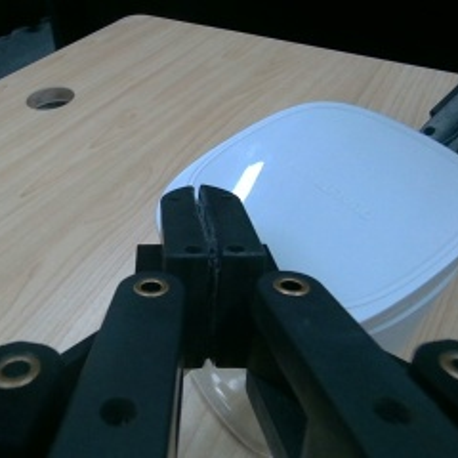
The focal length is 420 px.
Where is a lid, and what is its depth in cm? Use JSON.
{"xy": [369, 203], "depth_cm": 10.8}
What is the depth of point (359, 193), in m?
0.111
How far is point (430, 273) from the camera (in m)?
0.093
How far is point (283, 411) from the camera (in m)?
0.071
